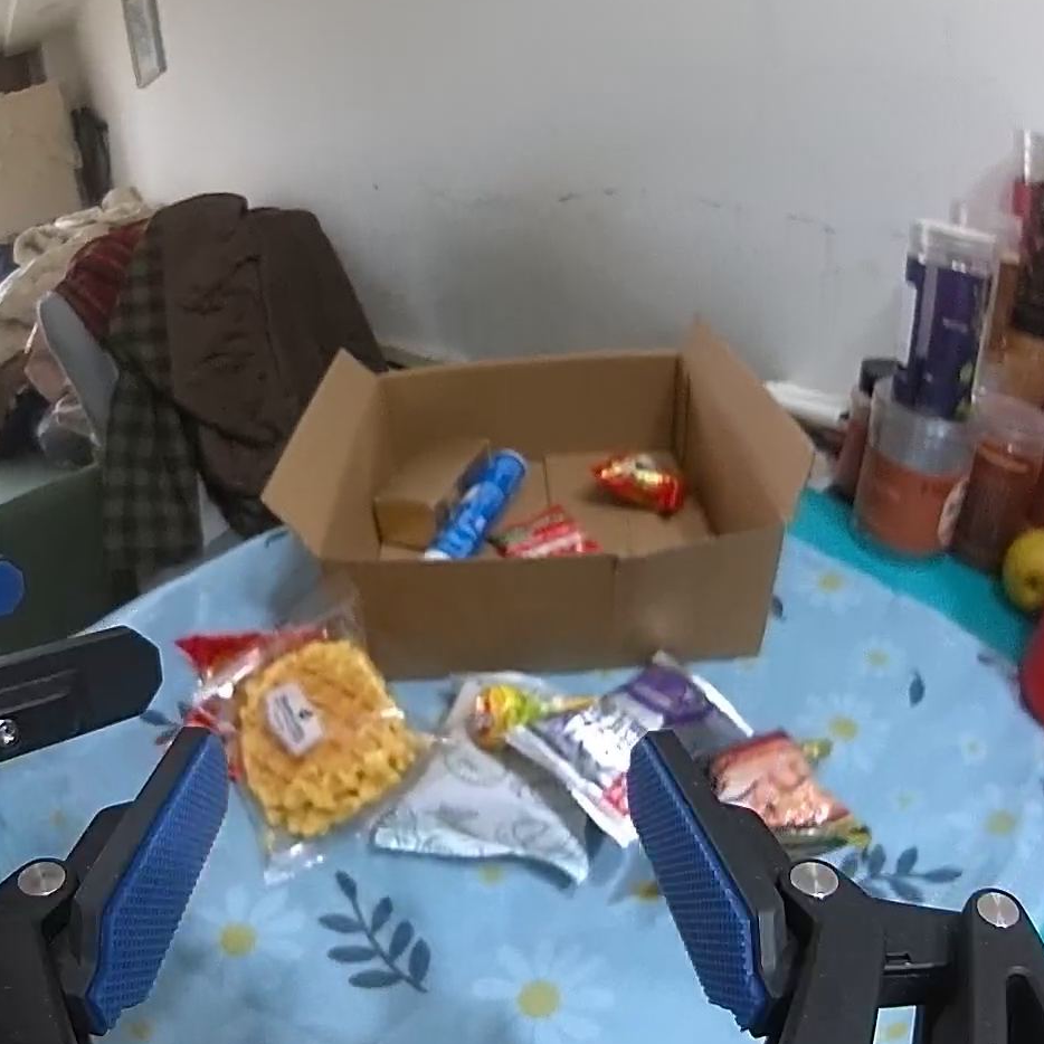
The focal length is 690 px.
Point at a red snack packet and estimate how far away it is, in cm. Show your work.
Location: (644, 482)
Edge pixels: (603, 461), (683, 501)
Apparent size = sqrt((683 - 603)**2 + (501 - 461)**2) = 89 px
Real size ~ 6.1 cm
Distance from the camera = focal length * real size / apparent size = 690 * 6.1 / 89 = 47.3 cm
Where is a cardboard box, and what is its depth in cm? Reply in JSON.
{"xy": [687, 582], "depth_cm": 31.5}
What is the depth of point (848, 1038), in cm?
4.7
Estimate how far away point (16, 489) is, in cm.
145.5
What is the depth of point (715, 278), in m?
0.64
